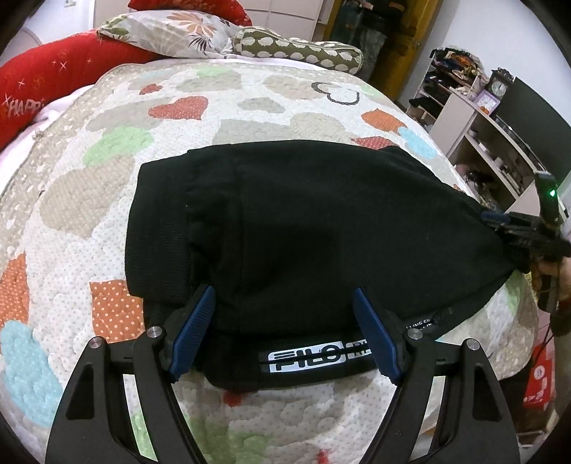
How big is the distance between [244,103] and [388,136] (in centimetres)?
24.5

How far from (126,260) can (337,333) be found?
0.428 ft

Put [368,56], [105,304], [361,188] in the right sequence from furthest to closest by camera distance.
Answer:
[368,56], [361,188], [105,304]

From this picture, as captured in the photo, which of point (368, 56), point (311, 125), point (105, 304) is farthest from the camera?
point (368, 56)

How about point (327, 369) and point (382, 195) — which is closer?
point (327, 369)

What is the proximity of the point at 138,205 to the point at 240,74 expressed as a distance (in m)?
0.41

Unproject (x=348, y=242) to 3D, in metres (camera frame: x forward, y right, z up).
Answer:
(0.142, 0.041, -0.007)

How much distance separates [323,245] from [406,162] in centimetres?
16.4

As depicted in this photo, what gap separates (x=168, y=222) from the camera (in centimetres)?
11.4

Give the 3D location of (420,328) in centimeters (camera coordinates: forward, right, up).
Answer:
(13.5, 10.4, -7.3)

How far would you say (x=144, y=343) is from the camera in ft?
0.20

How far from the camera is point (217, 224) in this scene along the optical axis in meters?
0.12

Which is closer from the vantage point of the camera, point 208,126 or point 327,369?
point 327,369

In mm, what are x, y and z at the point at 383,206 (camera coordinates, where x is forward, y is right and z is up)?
(165, 78, 21)

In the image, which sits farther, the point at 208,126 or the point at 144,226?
the point at 208,126

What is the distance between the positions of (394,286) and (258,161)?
0.430 feet

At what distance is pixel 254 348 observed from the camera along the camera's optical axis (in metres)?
0.11

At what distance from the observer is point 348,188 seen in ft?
0.53

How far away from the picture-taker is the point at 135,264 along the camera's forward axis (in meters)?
0.10

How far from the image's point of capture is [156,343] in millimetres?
63

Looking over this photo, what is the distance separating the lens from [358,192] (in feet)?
0.54

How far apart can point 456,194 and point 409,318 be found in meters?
0.18

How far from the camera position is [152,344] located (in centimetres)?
6.1
